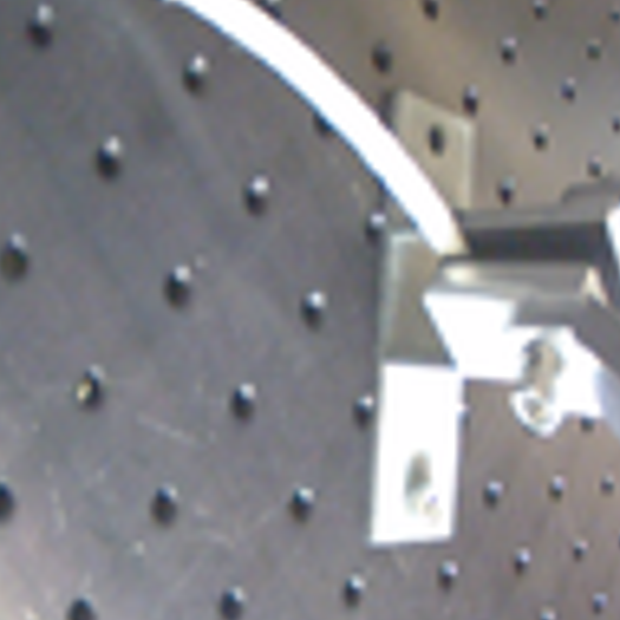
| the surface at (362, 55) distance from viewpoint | 0.17 m |
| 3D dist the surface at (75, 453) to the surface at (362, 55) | 0.10 m |
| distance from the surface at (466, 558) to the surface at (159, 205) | 0.12 m |
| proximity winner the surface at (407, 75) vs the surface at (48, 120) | the surface at (48, 120) |
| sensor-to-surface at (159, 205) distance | 0.14 m |
